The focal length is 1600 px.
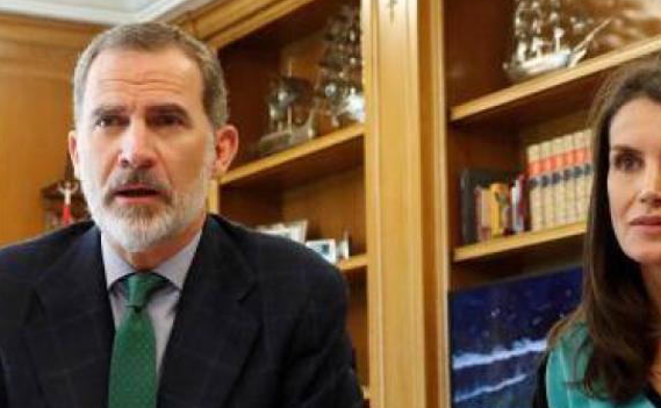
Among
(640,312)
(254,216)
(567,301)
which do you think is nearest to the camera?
(640,312)

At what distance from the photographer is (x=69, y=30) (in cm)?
638

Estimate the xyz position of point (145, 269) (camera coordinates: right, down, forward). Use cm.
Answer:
(-25, 9, 212)

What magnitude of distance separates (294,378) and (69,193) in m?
4.22

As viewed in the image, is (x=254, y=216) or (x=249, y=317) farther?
(x=254, y=216)

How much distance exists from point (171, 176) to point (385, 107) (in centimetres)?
304

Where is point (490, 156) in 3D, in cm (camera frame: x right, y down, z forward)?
(50, -15, 505)

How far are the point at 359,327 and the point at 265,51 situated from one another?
1228 millimetres

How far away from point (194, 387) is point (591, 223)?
54cm

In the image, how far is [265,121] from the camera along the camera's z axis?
6.26 metres

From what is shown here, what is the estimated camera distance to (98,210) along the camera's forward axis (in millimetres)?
2114

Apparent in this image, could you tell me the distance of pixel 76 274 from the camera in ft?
6.81

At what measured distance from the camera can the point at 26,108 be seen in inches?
248

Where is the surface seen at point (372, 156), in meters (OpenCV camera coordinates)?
(0.13, -0.15, 5.16)

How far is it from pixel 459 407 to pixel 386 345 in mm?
368

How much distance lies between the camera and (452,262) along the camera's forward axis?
4.90 m

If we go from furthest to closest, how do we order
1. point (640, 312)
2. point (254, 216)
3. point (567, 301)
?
1. point (254, 216)
2. point (567, 301)
3. point (640, 312)

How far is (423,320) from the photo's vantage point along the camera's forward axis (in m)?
4.87

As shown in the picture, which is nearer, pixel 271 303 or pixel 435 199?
pixel 271 303

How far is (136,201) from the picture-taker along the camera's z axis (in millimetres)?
2083

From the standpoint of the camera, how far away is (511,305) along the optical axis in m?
4.60

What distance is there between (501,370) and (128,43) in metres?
2.65

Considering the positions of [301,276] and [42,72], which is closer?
[301,276]
